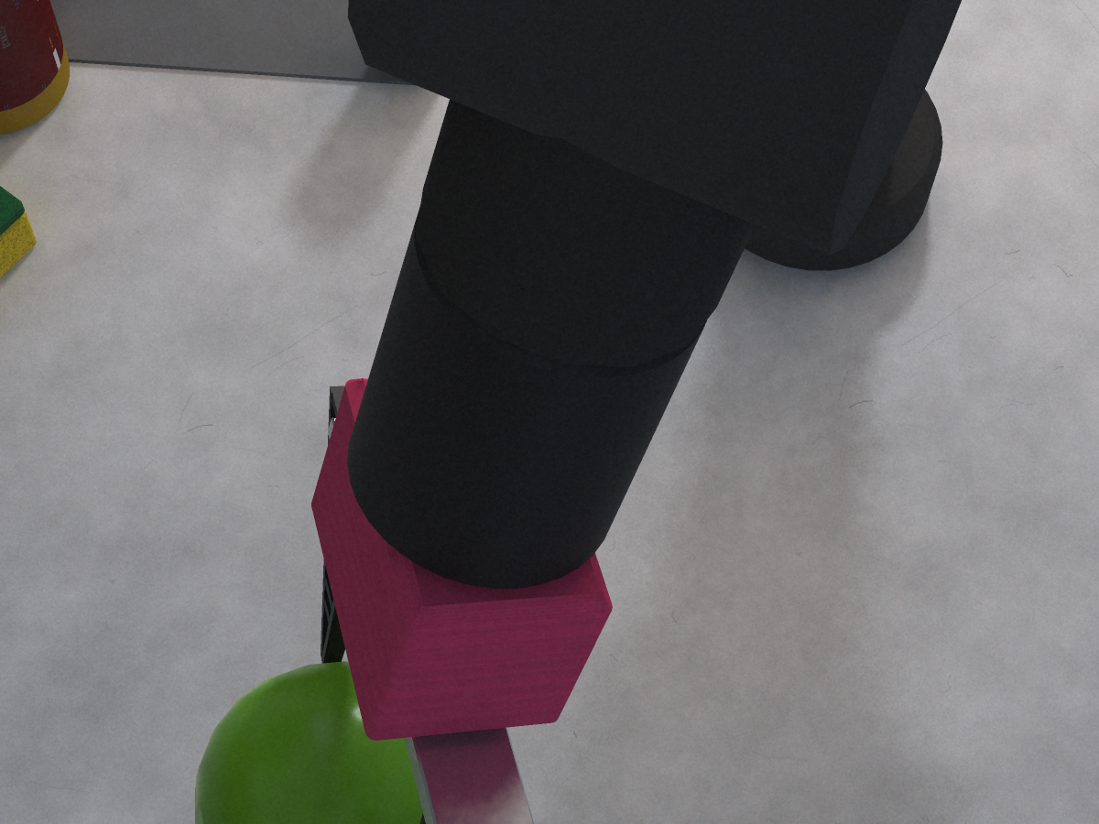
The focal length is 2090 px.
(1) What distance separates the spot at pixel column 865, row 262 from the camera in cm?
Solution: 84.2cm
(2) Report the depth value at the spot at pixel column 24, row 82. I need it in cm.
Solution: 84.7cm
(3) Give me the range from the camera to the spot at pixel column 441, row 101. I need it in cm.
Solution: 88.1cm
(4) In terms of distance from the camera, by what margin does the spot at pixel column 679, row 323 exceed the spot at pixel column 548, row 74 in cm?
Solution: 5.2cm
